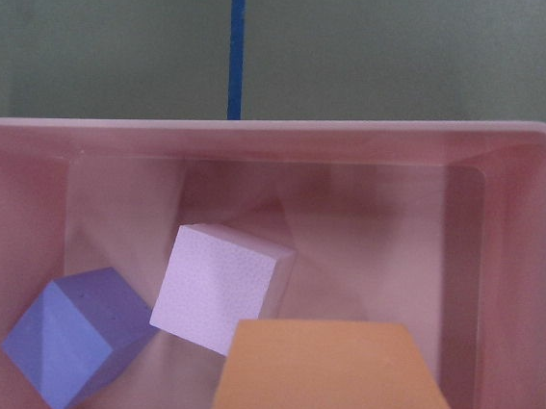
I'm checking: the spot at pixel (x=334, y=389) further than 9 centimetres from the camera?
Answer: Yes.
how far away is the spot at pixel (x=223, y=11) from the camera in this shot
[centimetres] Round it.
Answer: 32 centimetres.
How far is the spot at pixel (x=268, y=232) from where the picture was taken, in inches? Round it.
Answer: 12 inches.
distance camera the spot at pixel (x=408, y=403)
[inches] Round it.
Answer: 4 inches.
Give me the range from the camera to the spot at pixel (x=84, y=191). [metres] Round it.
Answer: 0.35 metres.
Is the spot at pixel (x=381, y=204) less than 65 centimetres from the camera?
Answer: Yes.
